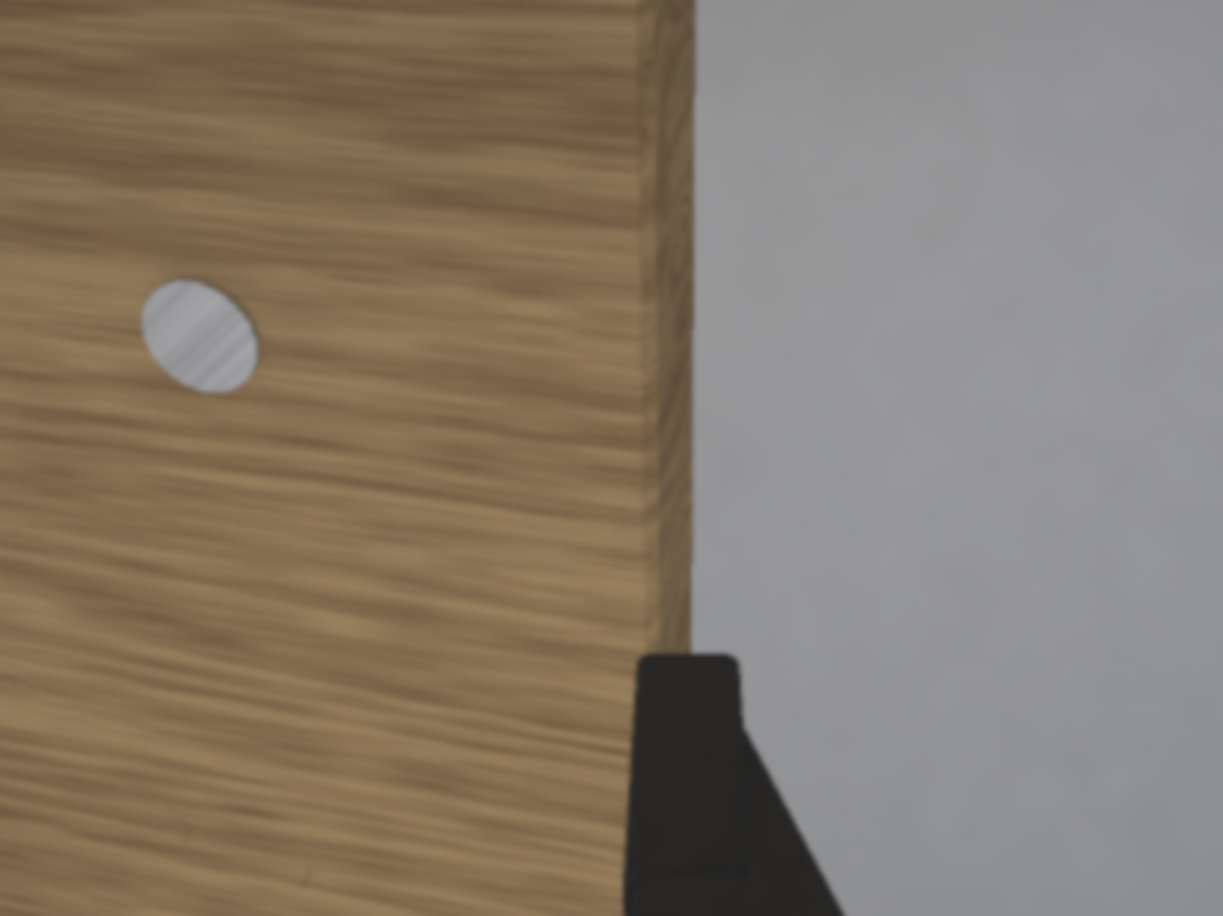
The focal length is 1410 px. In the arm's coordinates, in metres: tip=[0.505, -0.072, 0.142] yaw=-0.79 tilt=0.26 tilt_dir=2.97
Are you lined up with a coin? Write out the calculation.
Coin: pixel (203, 333)
Where the gripper would land: (541, 255)
Gap right in the picture: about -0.056 m
Gap up in the picture: about -0.018 m
Picture right, in the arm's axes = (cos(yaw), sin(yaw)) = (cos(-0.79), sin(-0.79)) = (0.704, -0.710)
Picture up, in the arm's axes = (-sin(yaw), cos(yaw)) = (0.710, 0.704)
Move = gap right * picture right + gap up * picture up = -0.056 * (0.704, -0.710) + (-0.018) * (0.710, 0.704) = (-0.052, 0.027) m
Goal = tip + move = (0.505, -0.072) + (-0.052, 0.027) = (0.453, -0.045) m
Distance to move = sqrt((-0.052)^2 + 0.027^2) = 0.059 m
Lined up (within 0.02 m)? 0.059 >= 0.02, so no
